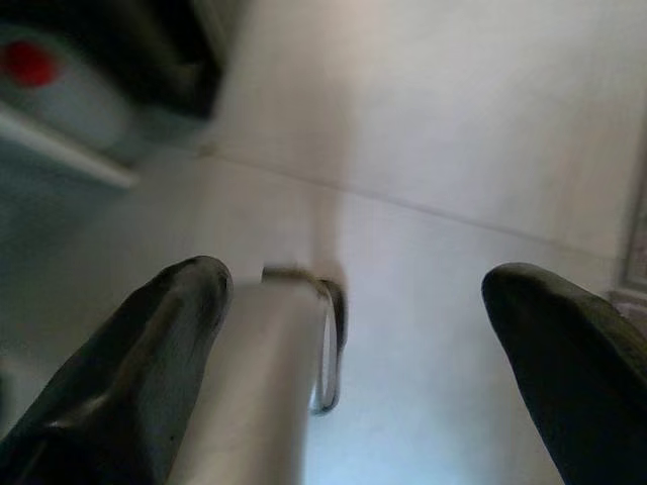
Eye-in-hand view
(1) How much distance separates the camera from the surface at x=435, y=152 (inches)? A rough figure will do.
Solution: 26 inches.
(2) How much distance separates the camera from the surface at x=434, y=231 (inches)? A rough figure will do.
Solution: 26 inches.
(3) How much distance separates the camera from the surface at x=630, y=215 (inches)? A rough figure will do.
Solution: 27 inches.
